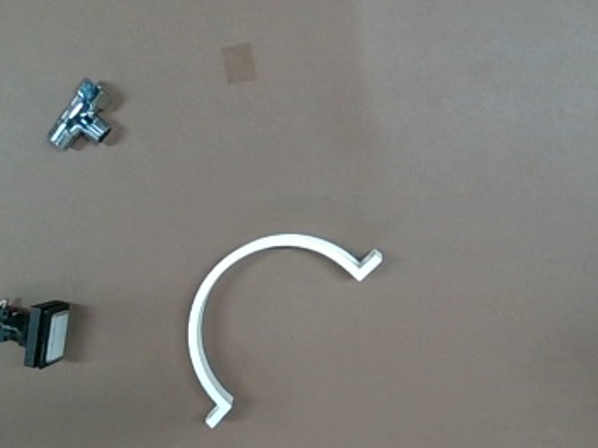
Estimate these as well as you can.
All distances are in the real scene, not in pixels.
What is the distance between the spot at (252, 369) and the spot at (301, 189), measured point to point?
Roughly 15.6 centimeters.

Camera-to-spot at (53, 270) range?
About 54.7 centimeters from the camera.

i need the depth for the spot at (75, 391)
The spot at (75, 391) sits about 55.3 centimeters away.

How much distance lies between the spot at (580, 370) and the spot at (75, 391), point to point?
The distance is about 42.8 centimeters.

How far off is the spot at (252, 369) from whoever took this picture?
Roughly 55.1 centimeters from the viewpoint.

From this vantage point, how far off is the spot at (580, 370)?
55.1 centimeters.

